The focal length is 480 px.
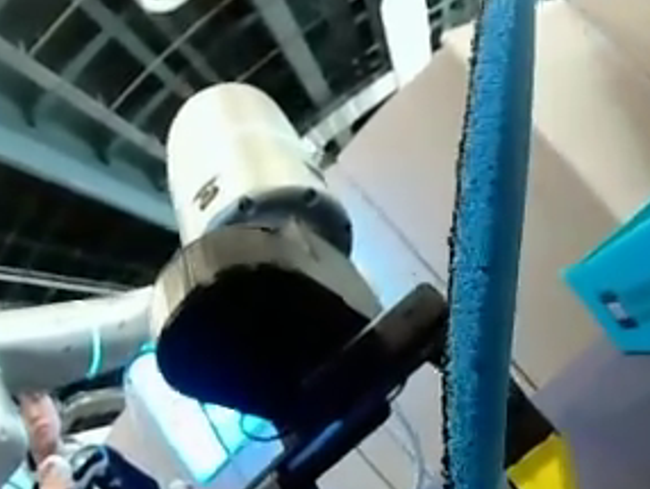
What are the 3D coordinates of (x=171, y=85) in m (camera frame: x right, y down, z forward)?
(-1.723, -1.716, 4.775)

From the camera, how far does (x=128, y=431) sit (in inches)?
89.32

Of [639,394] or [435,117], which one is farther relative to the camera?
[435,117]

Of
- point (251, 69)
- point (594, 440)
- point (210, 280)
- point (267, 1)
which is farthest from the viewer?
point (251, 69)

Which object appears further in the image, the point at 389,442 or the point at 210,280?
the point at 389,442

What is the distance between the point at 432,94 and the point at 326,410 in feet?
5.930

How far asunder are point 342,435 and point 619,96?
6.561 ft

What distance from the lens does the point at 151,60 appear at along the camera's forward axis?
4.341 m

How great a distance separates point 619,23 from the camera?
1712mm

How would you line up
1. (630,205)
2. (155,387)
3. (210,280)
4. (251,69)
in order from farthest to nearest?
(251,69) > (155,387) > (630,205) > (210,280)

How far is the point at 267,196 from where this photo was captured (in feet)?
0.800

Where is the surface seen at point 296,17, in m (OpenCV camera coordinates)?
(-0.485, -2.497, 4.905)

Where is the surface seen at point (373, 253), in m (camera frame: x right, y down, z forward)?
(0.208, 0.039, 2.038)

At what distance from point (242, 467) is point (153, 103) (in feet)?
13.530

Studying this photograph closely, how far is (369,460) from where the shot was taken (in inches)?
76.93

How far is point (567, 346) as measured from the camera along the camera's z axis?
1621 millimetres

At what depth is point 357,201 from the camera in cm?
207.3

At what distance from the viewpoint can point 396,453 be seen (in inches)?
73.67

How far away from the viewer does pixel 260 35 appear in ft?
16.384

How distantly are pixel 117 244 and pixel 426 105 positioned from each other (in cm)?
480.8

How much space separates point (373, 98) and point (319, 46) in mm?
1026

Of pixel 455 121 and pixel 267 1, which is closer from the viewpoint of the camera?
pixel 455 121

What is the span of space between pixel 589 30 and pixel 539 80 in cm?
52.4
